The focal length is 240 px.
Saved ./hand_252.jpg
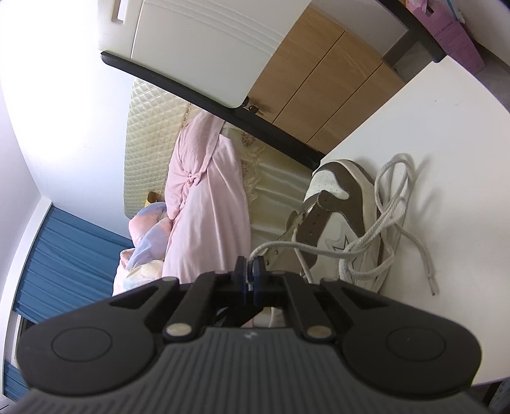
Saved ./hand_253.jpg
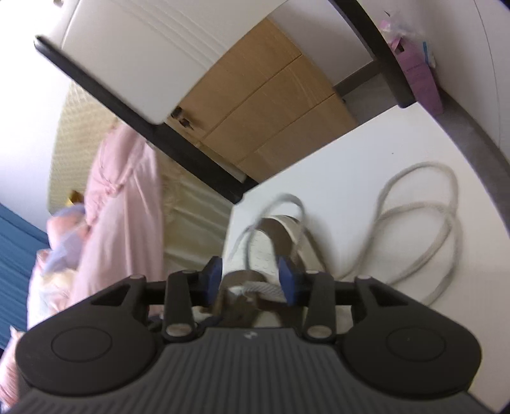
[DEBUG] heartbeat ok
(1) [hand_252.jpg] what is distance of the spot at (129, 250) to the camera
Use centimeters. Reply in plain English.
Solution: The camera is 138.9 centimetres from the spot at (129, 250).
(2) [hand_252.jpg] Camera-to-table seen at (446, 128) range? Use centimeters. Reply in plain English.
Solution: 18.6 centimetres.
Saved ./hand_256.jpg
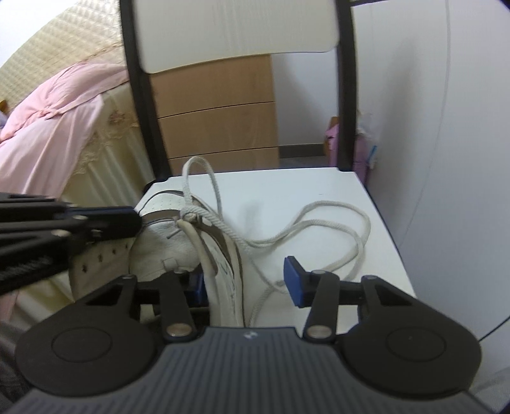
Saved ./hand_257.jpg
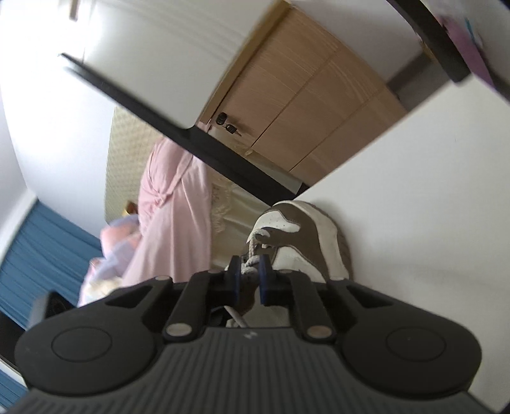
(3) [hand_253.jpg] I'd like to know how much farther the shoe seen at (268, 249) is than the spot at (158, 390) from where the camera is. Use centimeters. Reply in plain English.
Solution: It's 18.3 centimetres deeper.
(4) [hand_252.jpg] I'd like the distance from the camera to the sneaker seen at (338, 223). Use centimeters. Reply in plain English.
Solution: The depth is 24.1 centimetres.
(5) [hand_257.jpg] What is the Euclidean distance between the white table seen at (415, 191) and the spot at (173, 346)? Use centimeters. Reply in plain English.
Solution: 20.1 centimetres or so.
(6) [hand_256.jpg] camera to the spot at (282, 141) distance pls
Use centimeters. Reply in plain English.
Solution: The depth is 118.0 centimetres.
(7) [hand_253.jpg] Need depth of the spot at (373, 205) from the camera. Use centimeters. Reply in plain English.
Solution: That's 22.0 centimetres.
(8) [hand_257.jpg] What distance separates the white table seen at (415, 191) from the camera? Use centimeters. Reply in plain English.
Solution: About 16.6 centimetres from the camera.
